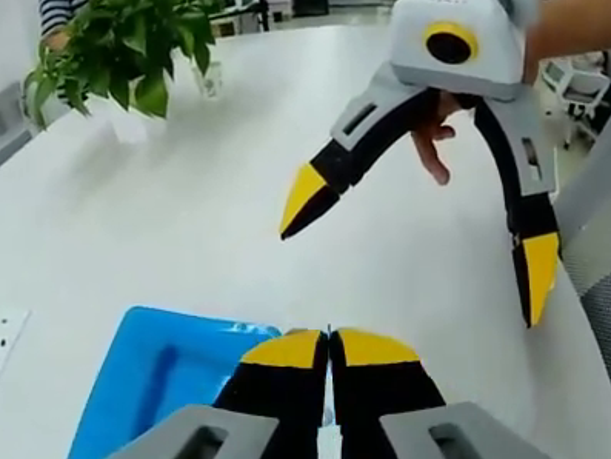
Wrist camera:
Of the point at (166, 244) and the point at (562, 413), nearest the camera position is the point at (562, 413).
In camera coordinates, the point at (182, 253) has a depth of 33.2 centimeters.
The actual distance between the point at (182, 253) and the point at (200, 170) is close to 16.9 centimeters.
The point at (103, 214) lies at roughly 39.8 centimeters from the camera.
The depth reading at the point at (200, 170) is 45.7 centimeters.
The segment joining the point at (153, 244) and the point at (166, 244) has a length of 1.9 centimeters.
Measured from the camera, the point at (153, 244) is 34.7 centimeters away.
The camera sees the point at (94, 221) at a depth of 39.0 centimeters.
